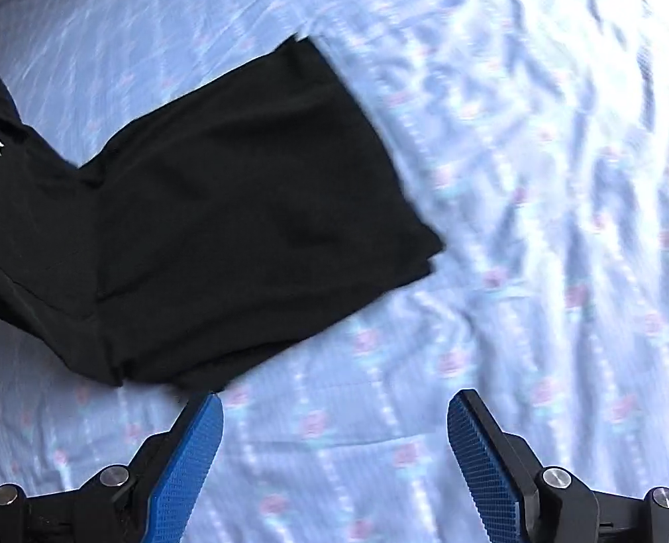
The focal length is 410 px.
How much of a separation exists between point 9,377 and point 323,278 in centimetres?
40.4

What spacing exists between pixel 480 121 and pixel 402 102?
7.5cm

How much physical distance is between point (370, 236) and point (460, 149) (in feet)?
0.37

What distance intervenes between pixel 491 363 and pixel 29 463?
1.613ft

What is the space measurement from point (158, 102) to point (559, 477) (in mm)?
510

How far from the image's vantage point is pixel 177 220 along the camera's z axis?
1.162 feet

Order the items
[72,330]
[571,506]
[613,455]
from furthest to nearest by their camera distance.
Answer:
[72,330] > [613,455] > [571,506]

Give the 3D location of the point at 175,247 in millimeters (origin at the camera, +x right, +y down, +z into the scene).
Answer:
(-142, -22, 347)

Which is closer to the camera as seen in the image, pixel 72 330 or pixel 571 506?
pixel 571 506

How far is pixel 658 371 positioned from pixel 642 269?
0.09 meters

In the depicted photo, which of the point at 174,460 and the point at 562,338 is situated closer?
the point at 174,460

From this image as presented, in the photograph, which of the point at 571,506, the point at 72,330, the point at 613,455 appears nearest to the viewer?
the point at 571,506

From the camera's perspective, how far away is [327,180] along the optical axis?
333 mm

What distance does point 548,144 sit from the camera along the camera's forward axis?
316mm

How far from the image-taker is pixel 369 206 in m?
0.33

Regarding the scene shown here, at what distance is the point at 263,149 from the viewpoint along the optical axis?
0.36 metres

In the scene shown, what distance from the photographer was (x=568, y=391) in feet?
0.85

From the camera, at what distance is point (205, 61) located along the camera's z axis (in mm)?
439

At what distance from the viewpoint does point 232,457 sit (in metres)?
0.30

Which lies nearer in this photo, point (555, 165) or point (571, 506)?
point (571, 506)

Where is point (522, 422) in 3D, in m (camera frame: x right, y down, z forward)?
(0.137, 0.109, 0.260)

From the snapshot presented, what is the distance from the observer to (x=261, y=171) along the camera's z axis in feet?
1.15

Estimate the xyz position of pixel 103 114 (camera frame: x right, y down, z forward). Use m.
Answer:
(-0.305, -0.210, 0.452)
